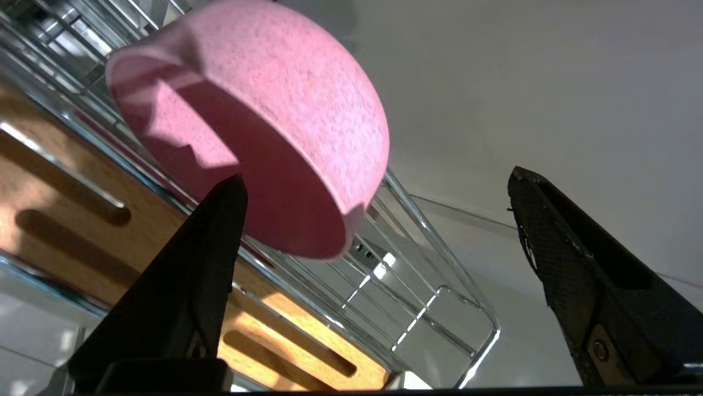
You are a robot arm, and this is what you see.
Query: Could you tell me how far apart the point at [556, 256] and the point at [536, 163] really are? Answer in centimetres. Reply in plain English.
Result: Close to 23.9 centimetres.
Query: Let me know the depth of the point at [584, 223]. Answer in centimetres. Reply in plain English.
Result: It's 8.6 centimetres away.
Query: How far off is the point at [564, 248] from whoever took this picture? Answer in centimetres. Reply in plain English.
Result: That's 8.3 centimetres.
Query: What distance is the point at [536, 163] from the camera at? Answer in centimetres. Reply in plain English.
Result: It's about 29.7 centimetres away.
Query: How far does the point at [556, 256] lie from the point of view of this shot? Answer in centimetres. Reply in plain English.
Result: Roughly 8.8 centimetres from the viewpoint.
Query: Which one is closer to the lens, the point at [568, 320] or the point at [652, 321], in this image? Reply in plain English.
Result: The point at [652, 321] is the nearer one.
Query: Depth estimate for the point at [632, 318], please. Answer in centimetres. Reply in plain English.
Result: Somewhere near 6.4 centimetres.
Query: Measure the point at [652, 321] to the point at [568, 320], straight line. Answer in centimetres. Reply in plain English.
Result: 2.3 centimetres or so.
